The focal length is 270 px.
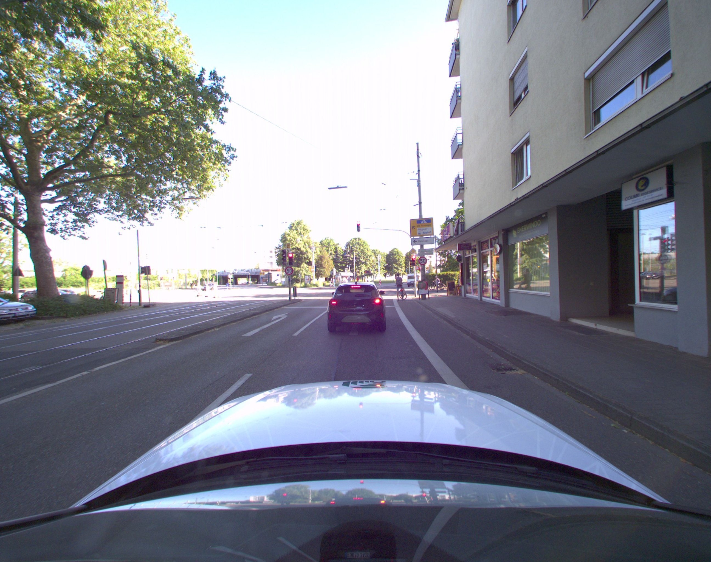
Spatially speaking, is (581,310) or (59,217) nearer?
(581,310)

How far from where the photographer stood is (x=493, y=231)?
1156 centimetres

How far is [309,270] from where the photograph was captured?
2223 inches

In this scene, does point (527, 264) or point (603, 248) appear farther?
point (527, 264)

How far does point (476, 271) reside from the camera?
14.2 metres

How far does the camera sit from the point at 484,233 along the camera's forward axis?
1197 cm

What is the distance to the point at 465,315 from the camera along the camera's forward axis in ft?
30.2

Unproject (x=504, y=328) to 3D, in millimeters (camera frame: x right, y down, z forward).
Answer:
(3719, 1262, 6867)

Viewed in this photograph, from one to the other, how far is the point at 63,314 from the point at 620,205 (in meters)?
22.0

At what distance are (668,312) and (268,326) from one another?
30.9 ft

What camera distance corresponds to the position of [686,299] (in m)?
4.20

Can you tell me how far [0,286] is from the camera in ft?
62.6

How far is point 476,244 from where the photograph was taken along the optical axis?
14476 mm

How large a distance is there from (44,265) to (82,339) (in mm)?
12376

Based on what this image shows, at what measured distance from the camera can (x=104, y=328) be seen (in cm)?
933

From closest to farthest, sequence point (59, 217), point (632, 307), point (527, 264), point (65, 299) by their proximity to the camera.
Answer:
point (632, 307) → point (527, 264) → point (65, 299) → point (59, 217)

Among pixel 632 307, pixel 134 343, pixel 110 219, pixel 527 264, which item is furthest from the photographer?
pixel 110 219

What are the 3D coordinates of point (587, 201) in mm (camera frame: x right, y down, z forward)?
(6205, -2112, 7271)

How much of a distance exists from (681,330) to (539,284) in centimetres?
546

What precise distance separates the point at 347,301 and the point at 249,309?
28.6 feet

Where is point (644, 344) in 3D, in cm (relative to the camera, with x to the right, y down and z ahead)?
(504, 115, 472)

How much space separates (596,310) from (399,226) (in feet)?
39.7

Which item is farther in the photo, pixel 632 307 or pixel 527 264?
pixel 527 264
